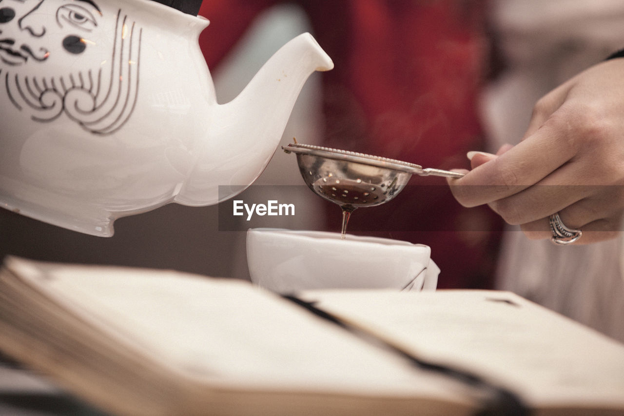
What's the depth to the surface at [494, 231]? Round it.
Roughly 49cm from the viewpoint.
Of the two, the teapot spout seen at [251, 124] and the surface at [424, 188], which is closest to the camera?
The teapot spout seen at [251, 124] is in front.
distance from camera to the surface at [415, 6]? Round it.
That's 47cm.
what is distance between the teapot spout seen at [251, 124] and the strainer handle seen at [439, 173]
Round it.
Around 12cm.
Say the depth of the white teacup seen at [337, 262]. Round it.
Around 30cm.
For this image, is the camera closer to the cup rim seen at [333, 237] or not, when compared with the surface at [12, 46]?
no
